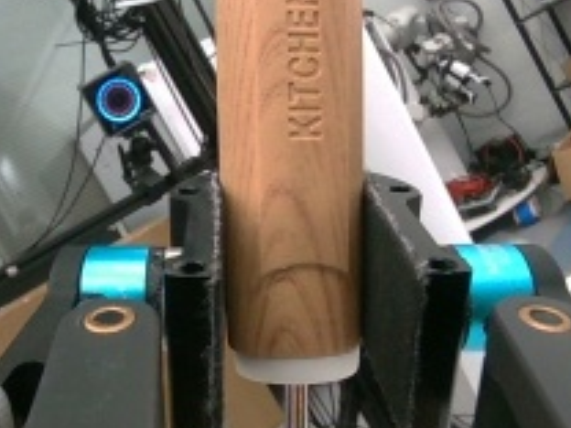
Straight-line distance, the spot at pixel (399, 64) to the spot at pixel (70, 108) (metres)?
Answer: 1.68
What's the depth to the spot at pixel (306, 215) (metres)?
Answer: 0.10
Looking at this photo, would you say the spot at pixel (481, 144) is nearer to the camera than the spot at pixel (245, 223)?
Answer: Nope.
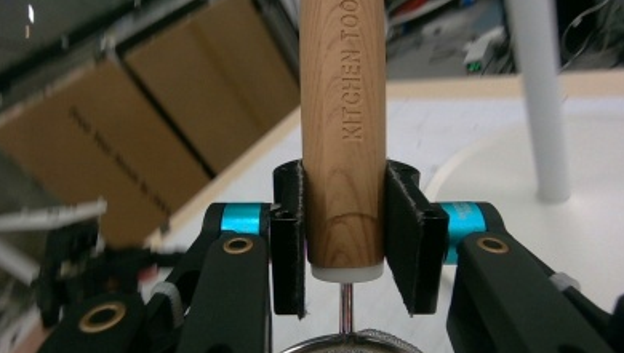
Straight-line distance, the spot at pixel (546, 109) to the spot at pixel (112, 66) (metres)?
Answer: 1.94
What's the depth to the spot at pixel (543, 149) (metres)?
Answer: 0.23
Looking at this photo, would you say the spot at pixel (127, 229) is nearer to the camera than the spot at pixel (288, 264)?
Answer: Nope.
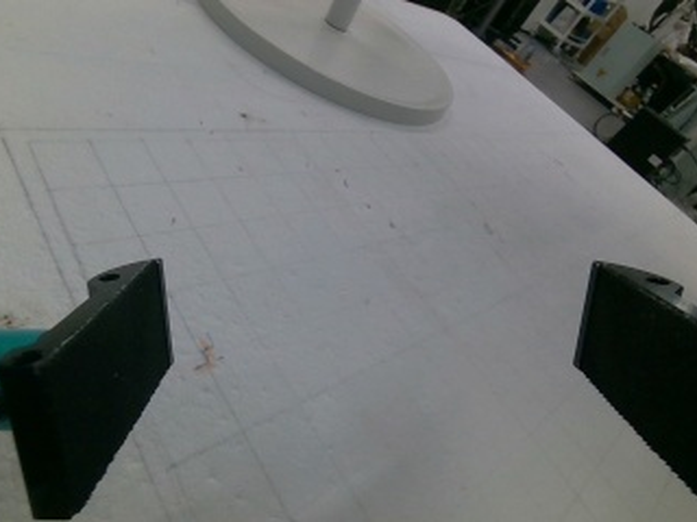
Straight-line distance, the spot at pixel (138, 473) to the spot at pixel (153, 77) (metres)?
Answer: 0.18
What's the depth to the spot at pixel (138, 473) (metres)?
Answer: 0.11
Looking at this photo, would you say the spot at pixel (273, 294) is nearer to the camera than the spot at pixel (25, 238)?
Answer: Nope.
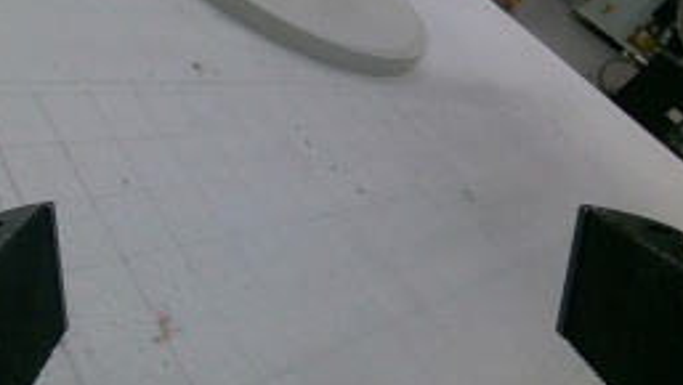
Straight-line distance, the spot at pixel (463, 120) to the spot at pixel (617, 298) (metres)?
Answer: 0.29
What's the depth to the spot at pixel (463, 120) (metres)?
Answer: 0.37
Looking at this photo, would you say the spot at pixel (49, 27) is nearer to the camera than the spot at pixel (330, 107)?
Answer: Yep.
